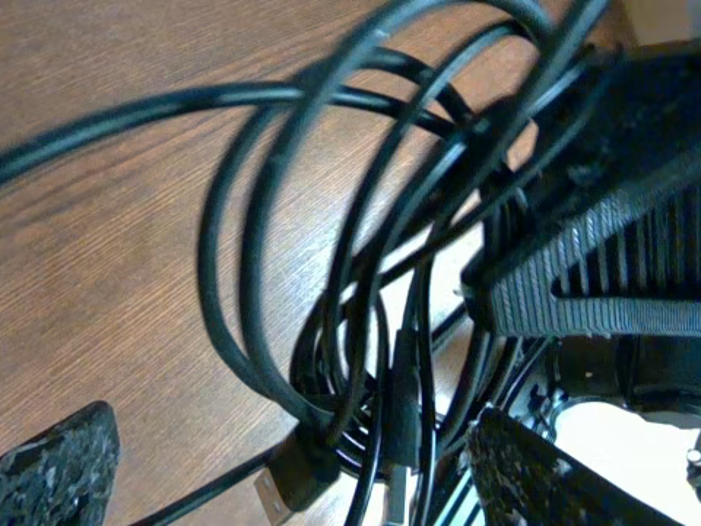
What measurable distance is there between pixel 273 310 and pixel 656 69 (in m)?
0.250

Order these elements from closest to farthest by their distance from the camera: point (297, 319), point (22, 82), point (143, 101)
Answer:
point (22, 82) → point (143, 101) → point (297, 319)

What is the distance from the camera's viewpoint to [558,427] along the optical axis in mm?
471

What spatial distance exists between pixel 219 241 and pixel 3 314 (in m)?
0.127

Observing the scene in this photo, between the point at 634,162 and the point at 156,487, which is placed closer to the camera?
the point at 634,162

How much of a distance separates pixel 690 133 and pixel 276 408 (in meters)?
0.271

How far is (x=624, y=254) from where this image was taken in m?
0.116

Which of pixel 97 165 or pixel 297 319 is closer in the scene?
pixel 97 165

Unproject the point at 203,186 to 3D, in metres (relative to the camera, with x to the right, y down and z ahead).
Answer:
(-0.096, -0.050, 0.303)

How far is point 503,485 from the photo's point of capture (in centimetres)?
8.8

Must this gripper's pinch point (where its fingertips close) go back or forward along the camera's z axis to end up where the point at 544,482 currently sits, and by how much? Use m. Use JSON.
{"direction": "back", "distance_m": 0.019}

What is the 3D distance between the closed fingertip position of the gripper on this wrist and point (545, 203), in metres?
0.077

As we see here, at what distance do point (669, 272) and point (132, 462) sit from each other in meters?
0.264

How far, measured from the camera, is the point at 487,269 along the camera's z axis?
0.115 m

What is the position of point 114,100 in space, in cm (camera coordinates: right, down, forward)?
(-14.4, -9.9, 27.5)

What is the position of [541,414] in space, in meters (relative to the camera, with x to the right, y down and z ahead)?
(0.170, 0.136, 0.441)

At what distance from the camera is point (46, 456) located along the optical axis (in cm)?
6.6

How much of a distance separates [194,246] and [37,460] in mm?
239

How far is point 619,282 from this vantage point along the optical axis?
0.390ft

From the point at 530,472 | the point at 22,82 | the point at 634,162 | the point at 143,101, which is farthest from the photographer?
the point at 143,101

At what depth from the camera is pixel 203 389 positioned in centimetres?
28.6

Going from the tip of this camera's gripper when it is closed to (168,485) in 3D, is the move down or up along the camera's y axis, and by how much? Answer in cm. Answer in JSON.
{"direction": "down", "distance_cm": 9.6}

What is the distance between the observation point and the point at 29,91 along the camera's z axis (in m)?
0.247

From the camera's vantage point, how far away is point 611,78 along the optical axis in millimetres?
130

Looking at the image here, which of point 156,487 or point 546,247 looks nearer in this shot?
point 546,247

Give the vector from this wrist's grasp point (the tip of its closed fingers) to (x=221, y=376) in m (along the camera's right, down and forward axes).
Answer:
(-0.072, 0.038, 0.199)

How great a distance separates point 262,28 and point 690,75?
30.2cm
